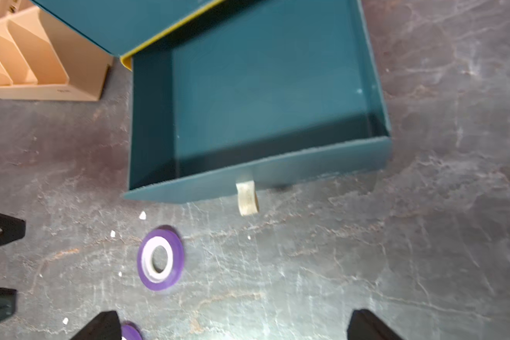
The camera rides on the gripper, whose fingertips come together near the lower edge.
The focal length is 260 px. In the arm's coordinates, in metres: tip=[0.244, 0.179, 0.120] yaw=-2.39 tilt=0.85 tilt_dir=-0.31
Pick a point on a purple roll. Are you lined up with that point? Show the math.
Purple roll: at (158, 281)
Going straight down, the gripper lands at: (306, 289)
Gap right in the image: about -0.136 m
Gap up in the image: about 0.000 m
Image right, in the arm's axes = (cos(yaw), sin(yaw)) = (cos(-2.39), sin(-2.39)) = (-0.731, -0.683)
Image up, in the arm's axes = (-sin(yaw), cos(yaw)) = (0.683, -0.731)
Move = gap right * image right + gap up * image up = -0.136 * (-0.731, -0.683) + 0.000 * (0.683, -0.731) = (0.099, 0.093) m
Goal = tip + move = (0.244, 0.179) + (0.099, 0.093) = (0.343, 0.272) m
Distance to move = sqrt(0.099^2 + 0.093^2) = 0.136 m
Lined up (within 0.02 m)? 0.136 >= 0.02, so no
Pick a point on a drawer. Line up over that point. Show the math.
Drawer: at (259, 100)
Going straight down, the gripper lands at: (306, 289)
Gap right in the image: about -0.030 m
Gap up in the image: about 0.147 m
Image right, in the arm's axes = (cos(yaw), sin(yaw)) = (cos(-2.39), sin(-2.39)) = (-0.731, -0.683)
Image up, in the arm's axes = (-sin(yaw), cos(yaw)) = (0.683, -0.731)
Move = gap right * image right + gap up * image up = -0.030 * (-0.731, -0.683) + 0.147 * (0.683, -0.731) = (0.122, -0.087) m
Goal = tip + move = (0.244, 0.179) + (0.122, -0.087) = (0.366, 0.092) m
Distance to move = sqrt(0.122^2 + (-0.087)^2) = 0.150 m
Already lined up (within 0.02 m)? 0.150 >= 0.02, so no
